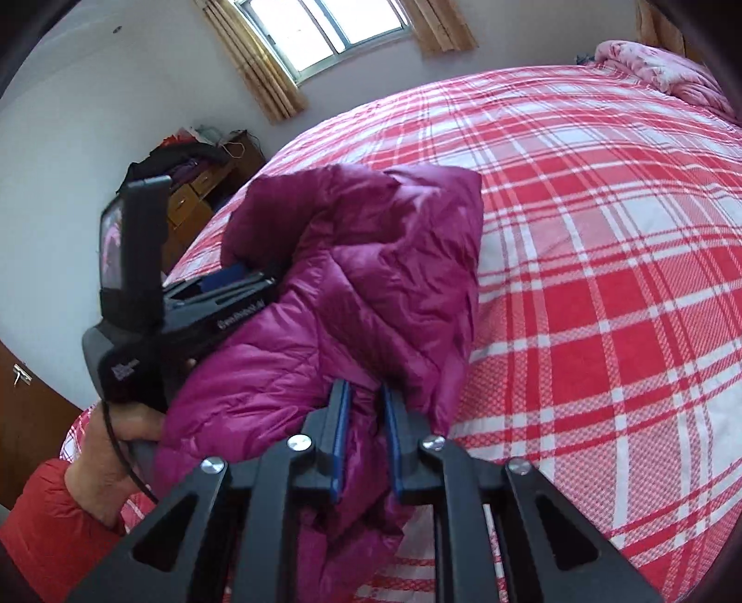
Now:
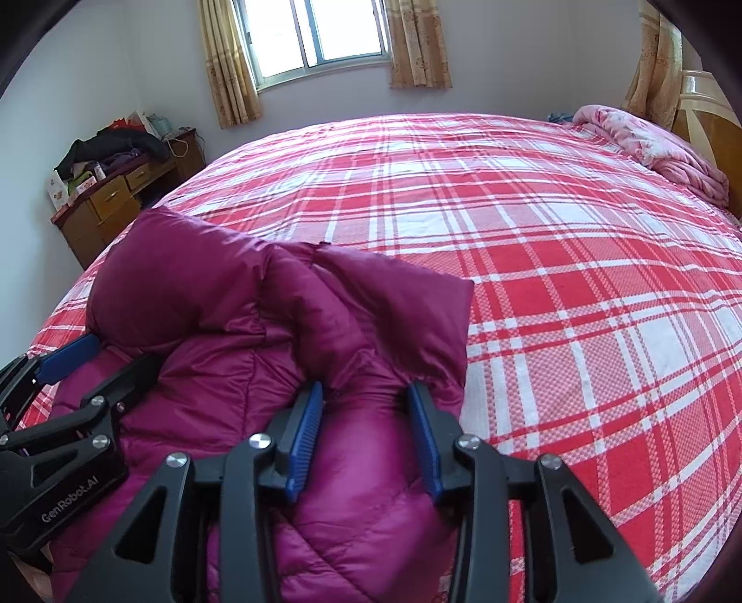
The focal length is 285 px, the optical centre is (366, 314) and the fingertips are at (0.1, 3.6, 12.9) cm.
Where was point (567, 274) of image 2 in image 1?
[564, 177]
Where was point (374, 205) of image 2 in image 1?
[421, 157]
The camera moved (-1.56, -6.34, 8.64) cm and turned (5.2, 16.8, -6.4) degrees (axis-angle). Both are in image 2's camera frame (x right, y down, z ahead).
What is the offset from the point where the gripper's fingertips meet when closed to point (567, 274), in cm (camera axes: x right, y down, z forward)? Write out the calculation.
In image 1: (564, 177)
Lens distortion: too large to triangulate
Depth by eye: about 17.2 cm
Right of the camera: about 15.1 cm
Down from the camera: about -3.0 cm
From the fingertips = (right, down, depth) - fingertips = (15.1, -3.0, 17.2) - (0.1, 3.6, 12.9) = (15.0, -6.6, 4.3) cm
Between the fingers? no
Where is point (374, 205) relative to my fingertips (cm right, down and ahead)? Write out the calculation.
In image 1: (421, 157)
Lens distortion: too large to triangulate
Depth by eye: about 28.6 cm
Right of the camera: about 0.8 cm
Down from the camera: about -11.5 cm
From the fingertips = (right, down, depth) - fingertips = (0.8, -11.5, 28.6) - (0.1, 3.6, 12.9) = (0.7, -15.1, 15.7) cm
Between the fingers? no
